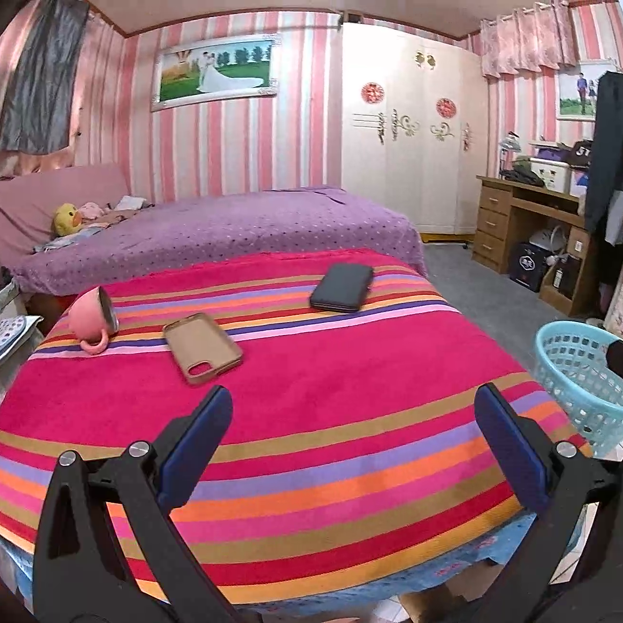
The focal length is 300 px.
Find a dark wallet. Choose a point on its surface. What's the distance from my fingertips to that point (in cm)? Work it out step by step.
Where the fingertips would meet: at (350, 382), depth ≈ 13.1 cm
Dark wallet: at (342, 288), depth ≈ 46.9 cm
Ahead = object depth − fingertip depth = 46.9 − 13.1 = 33.8 cm
Right of the fingertips ≈ -1.3 cm
Down from the fingertips ≈ -6.1 cm
Total distance = √(ahead² + right² + down²) = √(33.8² + (-1.3)² + (-6.1)²) = 34.4 cm
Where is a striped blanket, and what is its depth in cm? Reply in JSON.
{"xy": [333, 384], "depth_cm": 29.3}
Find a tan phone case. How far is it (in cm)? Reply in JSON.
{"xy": [202, 348], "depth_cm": 33.6}
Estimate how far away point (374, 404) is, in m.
0.270
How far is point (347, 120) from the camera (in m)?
2.124
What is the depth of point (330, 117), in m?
2.524
